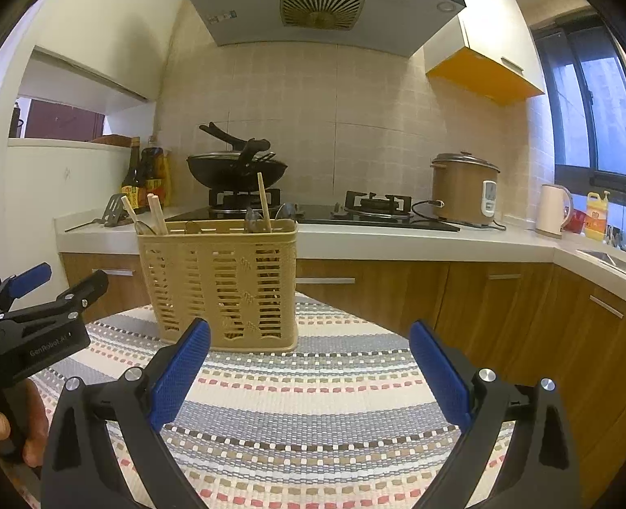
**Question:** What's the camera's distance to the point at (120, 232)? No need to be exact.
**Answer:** 16 inches.

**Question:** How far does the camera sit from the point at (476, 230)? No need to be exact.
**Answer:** 25 inches.

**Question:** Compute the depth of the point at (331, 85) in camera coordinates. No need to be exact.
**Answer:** 35 inches.

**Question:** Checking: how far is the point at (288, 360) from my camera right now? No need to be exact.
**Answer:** 11 inches.

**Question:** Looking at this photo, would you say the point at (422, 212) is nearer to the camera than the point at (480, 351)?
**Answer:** No.

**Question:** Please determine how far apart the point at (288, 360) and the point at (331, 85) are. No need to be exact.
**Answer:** 41 inches.

